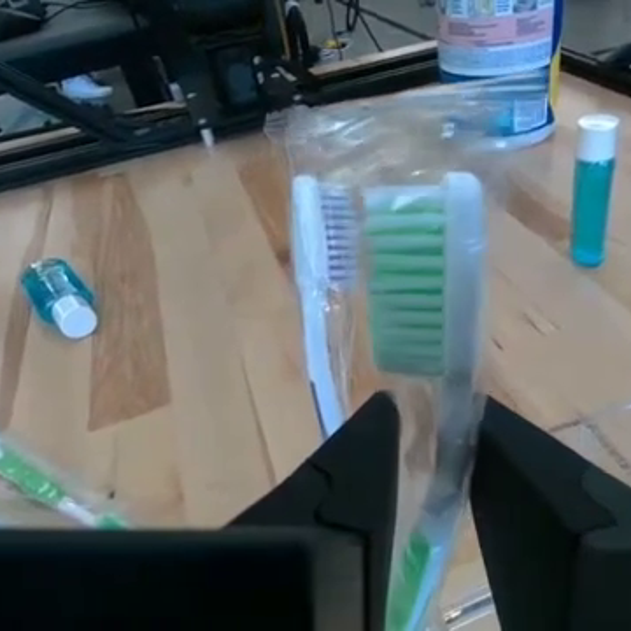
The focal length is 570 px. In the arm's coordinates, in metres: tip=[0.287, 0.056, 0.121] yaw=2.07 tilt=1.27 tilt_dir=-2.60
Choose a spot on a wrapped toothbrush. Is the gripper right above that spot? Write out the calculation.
Wrapped toothbrush: pixel (419, 300)
Where the gripper would land: (431, 414)
Offset right in the image ≈ 0.000 m
Offset up in the image ≈ -0.004 m
Image right, in the arm's axes = (cos(yaw), sin(yaw)) = (cos(2.07), sin(2.07)) = (-0.479, 0.878)
Image up, in the arm's axes = (-sin(yaw), cos(yaw)) = (-0.878, -0.479)
Move = offset right × image right + offset up × image up = 0.000 × (-0.479, 0.878) + (-0.004) × (-0.878, -0.479) = (0.004, 0.002) m
Goal = tip + move = (0.287, 0.056) + (0.004, 0.002) = (0.291, 0.058) m
Distance to move = √(0.004² + 0.002²) = 0.004 m
Lined up (within 0.02 m)? 0.004 < 0.02, so yes
